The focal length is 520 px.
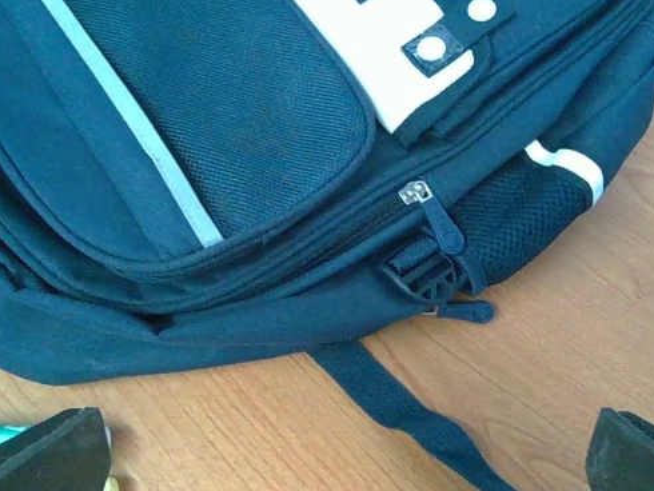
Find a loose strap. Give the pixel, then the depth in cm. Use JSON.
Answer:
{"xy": [447, 440], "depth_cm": 25.1}

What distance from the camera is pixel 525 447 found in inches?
9.95

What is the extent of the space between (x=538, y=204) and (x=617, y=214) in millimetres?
98

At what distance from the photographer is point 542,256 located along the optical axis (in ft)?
1.006

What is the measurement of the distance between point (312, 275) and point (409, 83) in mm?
110

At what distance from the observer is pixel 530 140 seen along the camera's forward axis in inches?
10.83

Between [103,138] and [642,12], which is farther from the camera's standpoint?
[642,12]

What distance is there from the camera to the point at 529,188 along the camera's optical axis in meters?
0.268

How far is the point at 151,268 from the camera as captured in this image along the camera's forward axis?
0.224 m

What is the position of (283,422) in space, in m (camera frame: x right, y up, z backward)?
(-0.022, -0.088, -0.260)

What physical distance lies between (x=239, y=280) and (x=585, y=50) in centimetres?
21.9

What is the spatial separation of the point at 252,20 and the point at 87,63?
0.084m

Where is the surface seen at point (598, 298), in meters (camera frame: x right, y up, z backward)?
(0.155, -0.030, -0.293)

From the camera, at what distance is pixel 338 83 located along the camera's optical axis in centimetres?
26.2

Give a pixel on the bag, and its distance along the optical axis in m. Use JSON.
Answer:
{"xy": [234, 136], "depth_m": 0.251}

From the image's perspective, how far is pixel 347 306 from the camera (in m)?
0.254

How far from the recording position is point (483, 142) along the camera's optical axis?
272mm
